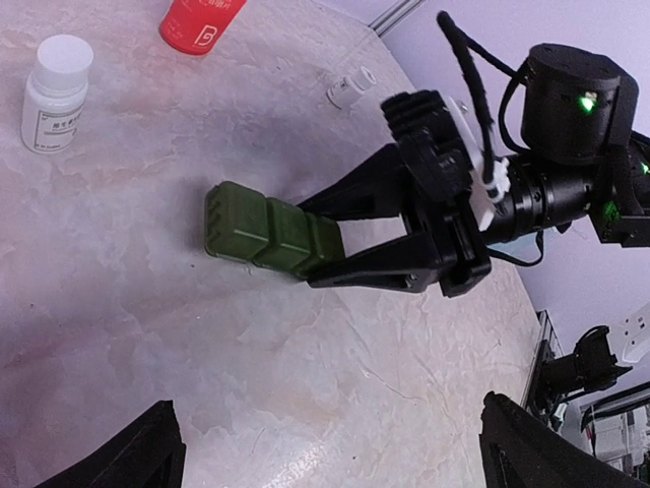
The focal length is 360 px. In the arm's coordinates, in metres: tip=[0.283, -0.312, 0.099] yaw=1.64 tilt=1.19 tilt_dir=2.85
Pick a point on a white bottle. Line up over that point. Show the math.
White bottle: at (57, 81)
Going straight down, the gripper lands at: (204, 431)
Offset right in the picture ~ -0.121 m
Offset up in the picture ~ 0.114 m
Picture right, in the arm's axes = (cos(yaw), sin(yaw)) = (cos(1.64), sin(1.64)) = (-0.069, 0.998)
Picture up, in the arm's axes = (-sin(yaw), cos(yaw)) = (-0.998, -0.069)
Move = offset right * picture right + offset up * picture up = -0.121 * (-0.069, 0.998) + 0.114 * (-0.998, -0.069) = (-0.105, -0.129) m
New position = tip + move = (0.283, -0.312) + (-0.105, -0.129) = (0.178, -0.441) m
Length of the move = sqrt((-0.105)**2 + (-0.129)**2) = 0.166 m
Lined up before moving (within 0.02 m)? 0.166 >= 0.02, so no
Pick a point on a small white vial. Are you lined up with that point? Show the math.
Small white vial: at (352, 86)
Going straight down, the gripper lands at: (204, 431)
Offset right in the picture ~ 0.089 m
Offset up in the picture ~ 0.332 m
Picture right, in the arm's axes = (cos(yaw), sin(yaw)) = (cos(1.64), sin(1.64)) = (-0.069, 0.998)
Picture up, in the arm's axes = (-sin(yaw), cos(yaw)) = (-0.998, -0.069)
Move = offset right * picture right + offset up * picture up = 0.089 * (-0.069, 0.998) + 0.332 * (-0.998, -0.069) = (-0.337, 0.066) m
New position = tip + move = (0.283, -0.312) + (-0.337, 0.066) = (-0.054, -0.246) m
Length of the move = sqrt((-0.337)**2 + 0.066**2) = 0.343 m
Lined up (within 0.02 m)? 0.343 >= 0.02, so no
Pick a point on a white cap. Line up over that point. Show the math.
White cap: at (64, 58)
Going straight down, the gripper lands at: (204, 431)
Offset right in the picture ~ -0.125 m
Offset up in the picture ~ 0.123 m
Picture right, in the arm's axes = (cos(yaw), sin(yaw)) = (cos(1.64), sin(1.64)) = (-0.069, 0.998)
Picture up, in the arm's axes = (-sin(yaw), cos(yaw)) = (-0.998, -0.069)
Move = offset right * picture right + offset up * picture up = -0.125 * (-0.069, 0.998) + 0.123 * (-0.998, -0.069) = (-0.114, -0.133) m
New position = tip + move = (0.283, -0.312) + (-0.114, -0.133) = (0.169, -0.445) m
Length of the move = sqrt((-0.114)**2 + (-0.133)**2) = 0.175 m
Lined up before moving (within 0.02 m)? 0.175 >= 0.02, so no
